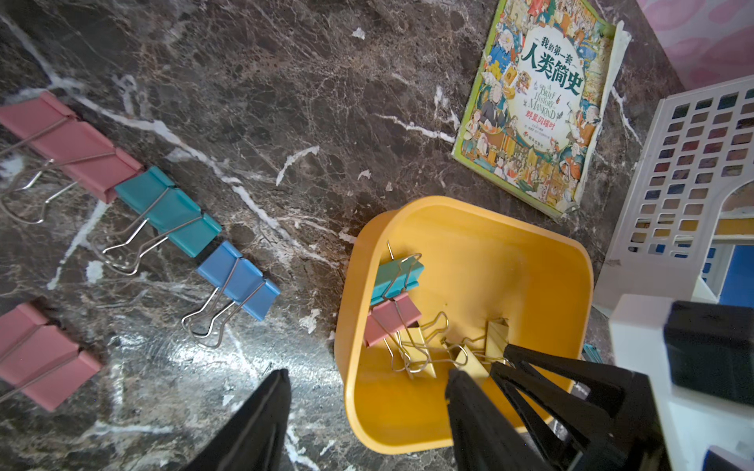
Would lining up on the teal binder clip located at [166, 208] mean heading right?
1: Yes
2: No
2
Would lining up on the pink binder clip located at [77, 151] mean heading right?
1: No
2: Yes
1
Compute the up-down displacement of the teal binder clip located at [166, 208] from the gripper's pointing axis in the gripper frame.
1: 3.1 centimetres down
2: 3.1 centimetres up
2
